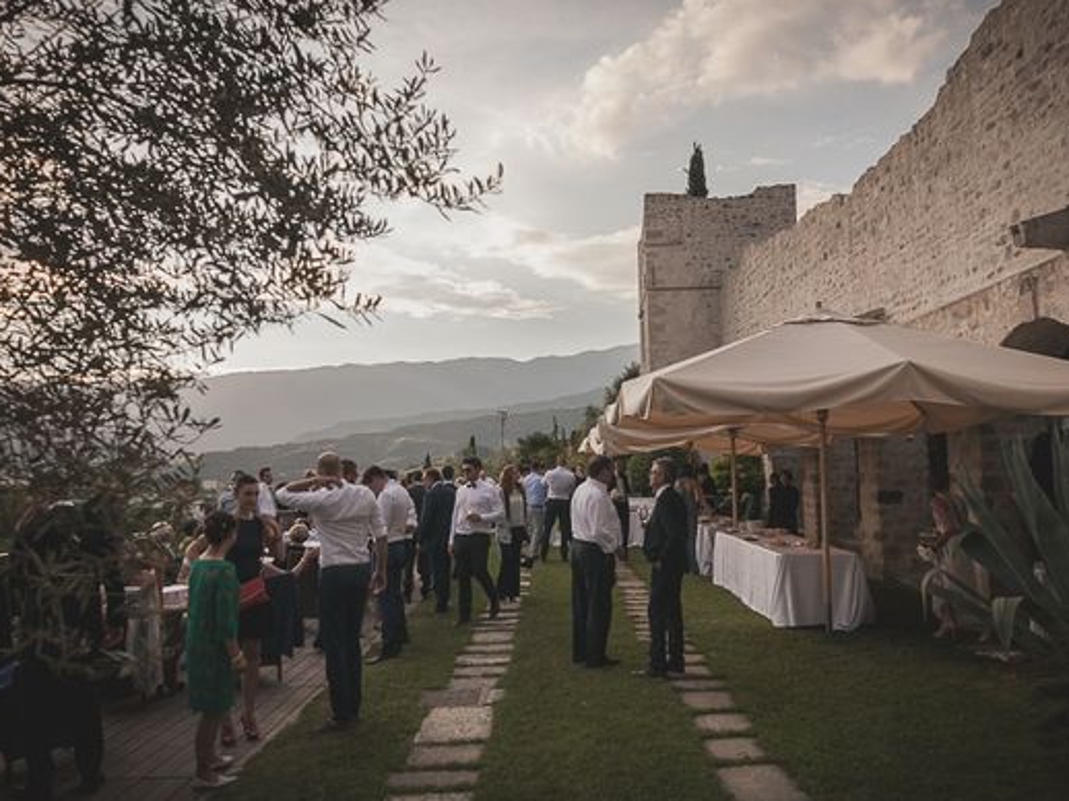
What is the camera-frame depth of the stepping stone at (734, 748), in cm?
471.1
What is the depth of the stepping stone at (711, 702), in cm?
576.2
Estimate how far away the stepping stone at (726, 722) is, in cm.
519.9
